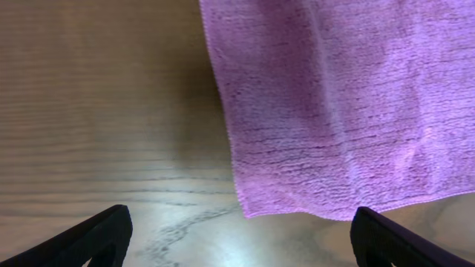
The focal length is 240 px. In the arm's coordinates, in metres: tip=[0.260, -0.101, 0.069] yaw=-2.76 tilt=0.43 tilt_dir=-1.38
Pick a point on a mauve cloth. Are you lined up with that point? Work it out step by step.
Mauve cloth: pixel (345, 73)
Spot straight below the gripper: (228, 176)
Gap right in the picture ≈ 0.086 m
Gap up in the picture ≈ 0.077 m
Picture right, in the arm's axes = (cos(yaw), sin(yaw)) = (cos(-2.76), sin(-2.76)) = (-0.928, -0.372)
Picture up, in the arm's axes = (-sin(yaw), cos(yaw)) = (0.372, -0.928)
Move = gap right × picture right + gap up × picture up = 0.086 × (-0.928, -0.372) + 0.077 × (0.372, -0.928) = (-0.051, -0.103) m
Target = tip + move = (0.260, -0.101) + (-0.051, -0.103) = (0.209, -0.204) m
Length of the move = √((-0.051)² + (-0.103)²) = 0.115 m
Lined up (within 0.02 m)? 0.115 ≥ 0.02, so no
